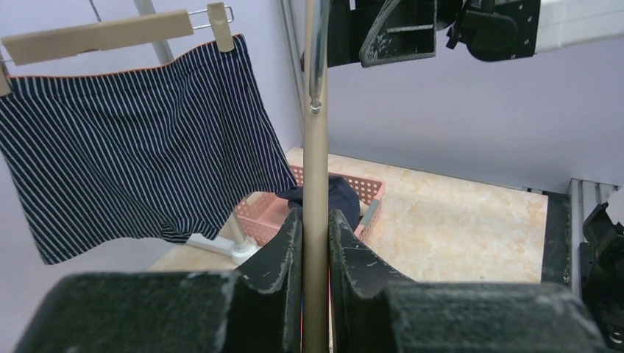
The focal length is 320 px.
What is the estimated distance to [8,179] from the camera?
476 millimetres

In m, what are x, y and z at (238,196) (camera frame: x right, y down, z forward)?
(-0.124, 0.032, 0.498)

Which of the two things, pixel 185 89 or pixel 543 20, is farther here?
pixel 185 89

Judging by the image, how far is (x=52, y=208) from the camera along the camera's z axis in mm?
396

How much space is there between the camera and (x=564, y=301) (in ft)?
0.107

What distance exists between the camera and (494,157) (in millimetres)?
795

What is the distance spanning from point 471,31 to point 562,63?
18.19 inches

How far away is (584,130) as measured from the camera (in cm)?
66.2

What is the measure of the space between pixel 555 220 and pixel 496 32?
51.5cm

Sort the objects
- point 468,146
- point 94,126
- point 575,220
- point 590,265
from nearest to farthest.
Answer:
point 94,126 → point 590,265 → point 575,220 → point 468,146

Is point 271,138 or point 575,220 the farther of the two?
point 575,220

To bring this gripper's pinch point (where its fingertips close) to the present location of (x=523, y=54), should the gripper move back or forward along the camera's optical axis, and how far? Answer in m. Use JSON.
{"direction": "forward", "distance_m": 0.167}

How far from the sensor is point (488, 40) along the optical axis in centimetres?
31.2

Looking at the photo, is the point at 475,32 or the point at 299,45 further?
the point at 299,45

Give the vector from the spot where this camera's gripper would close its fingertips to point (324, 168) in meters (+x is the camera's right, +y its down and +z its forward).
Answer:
(0.003, -0.023, -0.020)

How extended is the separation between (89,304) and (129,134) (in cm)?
44.4

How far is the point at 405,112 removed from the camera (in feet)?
2.827

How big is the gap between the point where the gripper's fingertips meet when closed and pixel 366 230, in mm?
506

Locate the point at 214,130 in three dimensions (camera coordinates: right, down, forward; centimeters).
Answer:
(-14.3, -6.4, 44.1)

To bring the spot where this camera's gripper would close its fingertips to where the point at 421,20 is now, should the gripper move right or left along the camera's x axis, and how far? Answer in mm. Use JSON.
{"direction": "right", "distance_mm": 85}

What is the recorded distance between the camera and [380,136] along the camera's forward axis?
3.106 feet

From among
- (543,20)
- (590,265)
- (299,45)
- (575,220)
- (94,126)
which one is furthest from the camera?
(299,45)

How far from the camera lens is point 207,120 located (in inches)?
17.06

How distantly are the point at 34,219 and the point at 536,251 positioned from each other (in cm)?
78.6

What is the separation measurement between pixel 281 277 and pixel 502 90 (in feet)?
2.590

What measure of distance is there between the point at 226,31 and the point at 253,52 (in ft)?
1.541

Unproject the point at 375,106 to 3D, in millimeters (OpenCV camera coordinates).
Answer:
(165, -199, 899)
